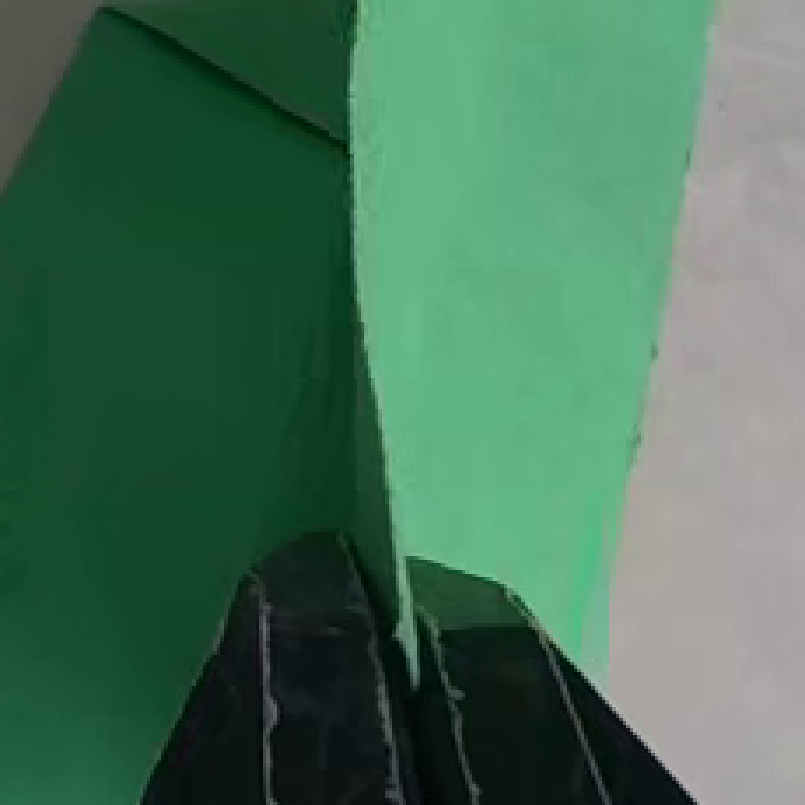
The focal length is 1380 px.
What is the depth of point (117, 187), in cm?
13.4
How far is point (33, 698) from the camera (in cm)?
11.1
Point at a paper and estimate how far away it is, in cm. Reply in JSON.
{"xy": [127, 414], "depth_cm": 12.5}
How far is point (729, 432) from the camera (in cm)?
15.3
